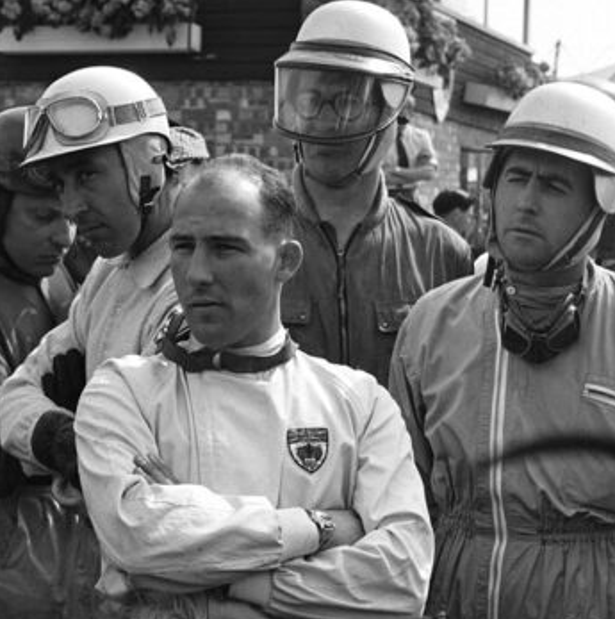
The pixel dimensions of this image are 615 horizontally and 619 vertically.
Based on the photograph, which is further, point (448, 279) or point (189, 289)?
point (448, 279)

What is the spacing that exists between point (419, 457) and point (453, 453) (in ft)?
0.35

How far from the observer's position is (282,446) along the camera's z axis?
2.82m

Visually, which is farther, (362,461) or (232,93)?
(232,93)

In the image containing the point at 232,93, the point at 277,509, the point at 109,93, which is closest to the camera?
the point at 277,509

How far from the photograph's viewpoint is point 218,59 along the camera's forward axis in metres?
5.30

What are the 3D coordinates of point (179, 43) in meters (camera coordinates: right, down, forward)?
(-0.40, -0.82, 4.78)

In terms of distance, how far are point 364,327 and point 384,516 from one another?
2.74ft

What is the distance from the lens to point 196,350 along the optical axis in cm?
289

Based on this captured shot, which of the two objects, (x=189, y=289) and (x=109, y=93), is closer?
(x=189, y=289)

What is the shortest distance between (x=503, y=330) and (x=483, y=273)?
0.52ft

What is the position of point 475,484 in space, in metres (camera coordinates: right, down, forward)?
(0.33, 0.35, 3.04)

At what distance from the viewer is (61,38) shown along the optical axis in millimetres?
5081

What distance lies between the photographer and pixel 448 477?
311 cm

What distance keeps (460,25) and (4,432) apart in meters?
2.35

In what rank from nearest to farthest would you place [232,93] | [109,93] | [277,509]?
[277,509] < [109,93] < [232,93]

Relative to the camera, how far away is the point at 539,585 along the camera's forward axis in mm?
2923

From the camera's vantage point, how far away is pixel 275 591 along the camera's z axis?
265 cm

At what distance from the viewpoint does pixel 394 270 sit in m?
3.59

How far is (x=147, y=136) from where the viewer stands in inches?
139

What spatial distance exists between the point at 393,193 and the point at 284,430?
151 centimetres

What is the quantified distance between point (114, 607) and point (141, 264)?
0.79 m

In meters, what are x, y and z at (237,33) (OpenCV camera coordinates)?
(-0.22, -0.88, 4.93)
